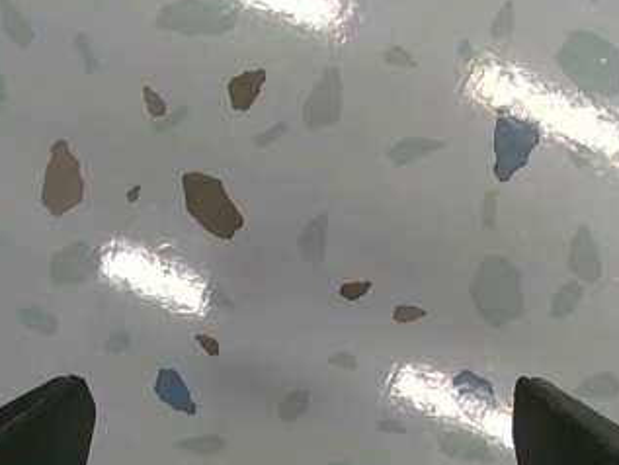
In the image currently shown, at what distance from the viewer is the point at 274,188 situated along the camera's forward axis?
213mm

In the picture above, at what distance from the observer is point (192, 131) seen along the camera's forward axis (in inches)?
8.37

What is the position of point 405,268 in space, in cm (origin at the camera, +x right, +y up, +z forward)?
(2.7, -1.0, 21.3)

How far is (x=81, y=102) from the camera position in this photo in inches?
8.42

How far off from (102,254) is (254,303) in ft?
0.149

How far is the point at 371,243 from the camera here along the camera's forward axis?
213 millimetres

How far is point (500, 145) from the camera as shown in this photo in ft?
0.677

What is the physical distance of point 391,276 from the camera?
213 mm

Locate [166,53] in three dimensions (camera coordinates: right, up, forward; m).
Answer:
(-0.038, 0.048, 0.210)

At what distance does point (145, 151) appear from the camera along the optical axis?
0.214 metres

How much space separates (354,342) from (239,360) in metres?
0.034

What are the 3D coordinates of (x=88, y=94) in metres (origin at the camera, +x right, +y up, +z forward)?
(-0.060, 0.038, 0.213)

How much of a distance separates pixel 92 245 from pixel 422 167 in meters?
0.096

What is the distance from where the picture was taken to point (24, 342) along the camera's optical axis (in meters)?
0.224

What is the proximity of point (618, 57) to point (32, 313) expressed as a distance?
17.8 cm

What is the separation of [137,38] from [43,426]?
12.1 centimetres

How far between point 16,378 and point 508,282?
14.6cm

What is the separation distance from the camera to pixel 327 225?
213mm
